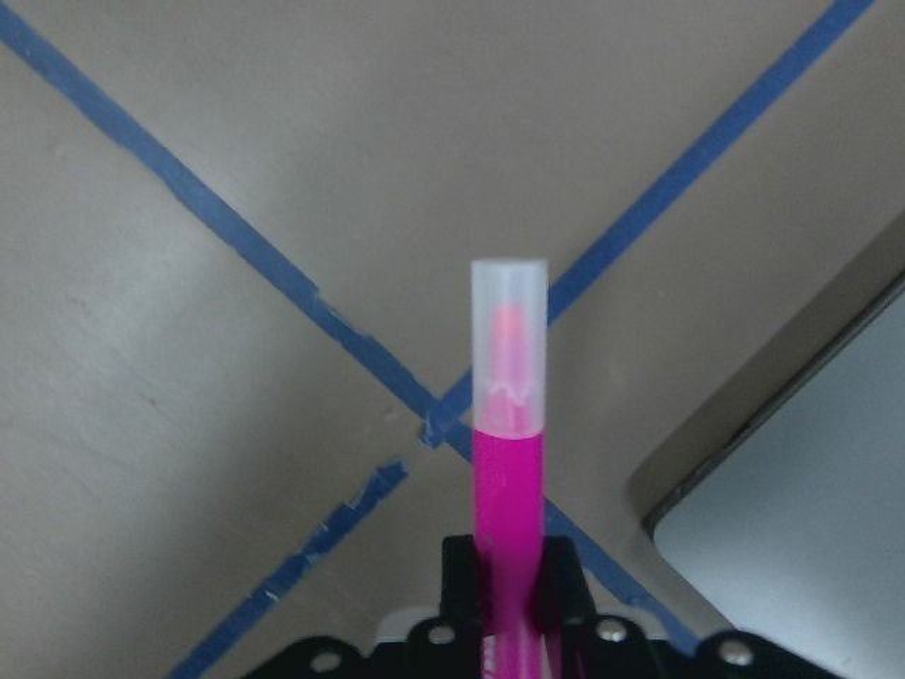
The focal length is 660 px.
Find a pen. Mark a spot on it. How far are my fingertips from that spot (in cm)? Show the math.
Where the fingertips would meet: pixel (507, 577), depth ≈ 16.0 cm
Pen: pixel (506, 286), depth ≈ 13.9 cm
Forward = object depth - fingertip depth = 13.9 - 16.0 = -2.1 cm
Right of the fingertips ≈ -0.2 cm
Down from the fingertips ≈ -6.9 cm
Straight-line distance = √(forward² + right² + down²) = √((-2.1)² + (-0.2)² + (-6.9)²) = 7.2 cm
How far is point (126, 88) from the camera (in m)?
0.215
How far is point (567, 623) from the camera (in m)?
0.115
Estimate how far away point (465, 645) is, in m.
0.110
